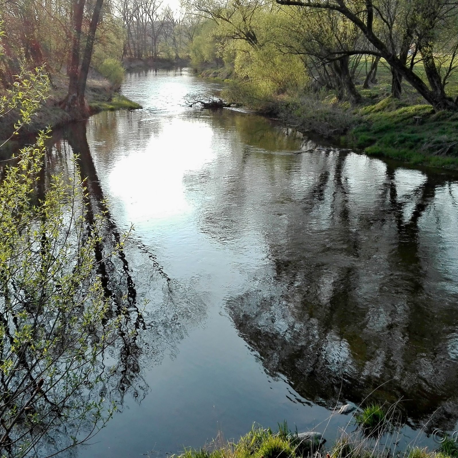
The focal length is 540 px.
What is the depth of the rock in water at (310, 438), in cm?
759.4
